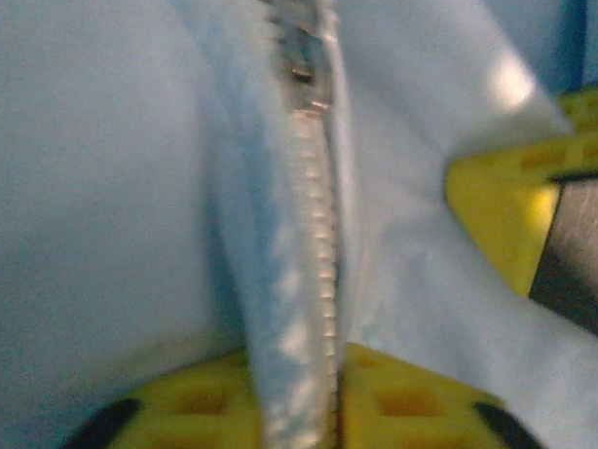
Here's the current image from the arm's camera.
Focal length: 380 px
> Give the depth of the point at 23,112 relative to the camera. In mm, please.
61 mm
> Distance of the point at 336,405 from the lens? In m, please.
0.068 m
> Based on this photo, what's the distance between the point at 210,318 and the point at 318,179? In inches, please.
1.4 in
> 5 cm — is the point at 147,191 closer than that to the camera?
no
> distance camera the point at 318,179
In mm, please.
74 mm
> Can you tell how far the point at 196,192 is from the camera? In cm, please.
7.2 cm
